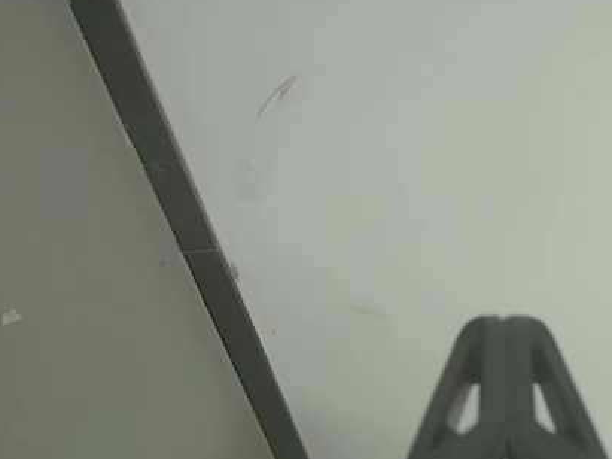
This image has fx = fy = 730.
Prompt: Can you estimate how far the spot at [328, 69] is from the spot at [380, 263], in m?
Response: That's roughly 0.218 m.

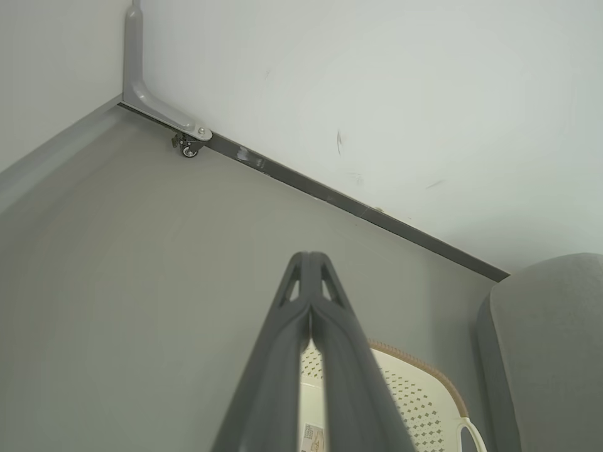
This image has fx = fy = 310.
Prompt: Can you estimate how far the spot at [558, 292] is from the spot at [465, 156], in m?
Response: That's roughly 0.327 m.

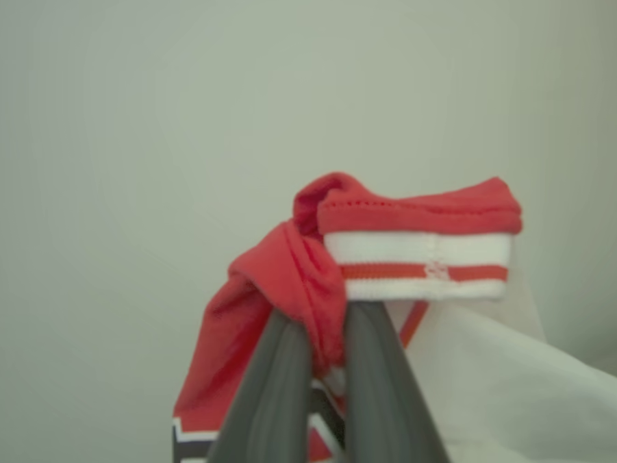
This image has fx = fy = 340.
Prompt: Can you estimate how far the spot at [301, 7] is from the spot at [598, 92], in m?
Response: That's roughly 0.610 m.

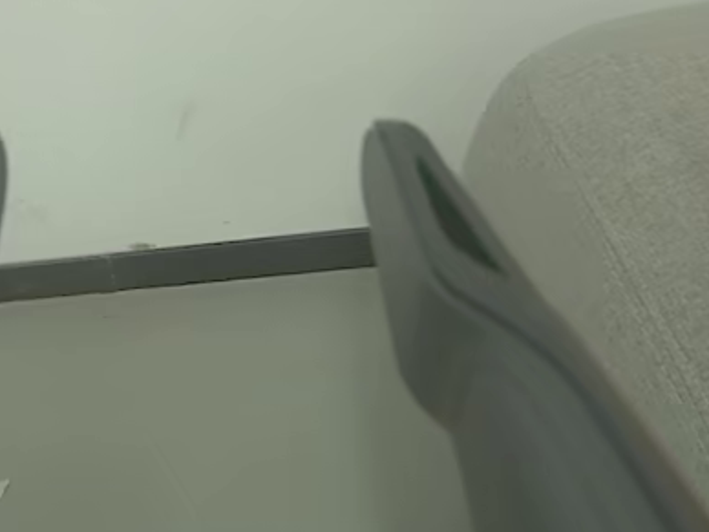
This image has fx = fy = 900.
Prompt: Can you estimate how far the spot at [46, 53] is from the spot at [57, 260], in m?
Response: That's roughly 0.225 m.

